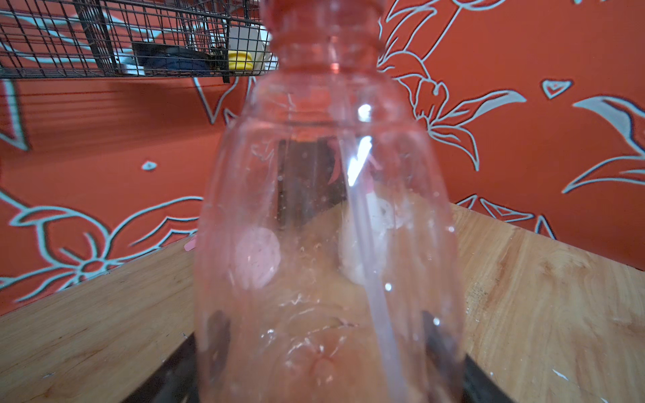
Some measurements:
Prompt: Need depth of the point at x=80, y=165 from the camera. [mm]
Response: about 324mm

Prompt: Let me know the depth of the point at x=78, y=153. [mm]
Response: about 320mm

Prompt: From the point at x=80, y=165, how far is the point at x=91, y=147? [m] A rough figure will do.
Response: about 0.03m

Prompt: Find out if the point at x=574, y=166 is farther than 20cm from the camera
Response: yes

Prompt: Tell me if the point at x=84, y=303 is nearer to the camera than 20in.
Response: yes

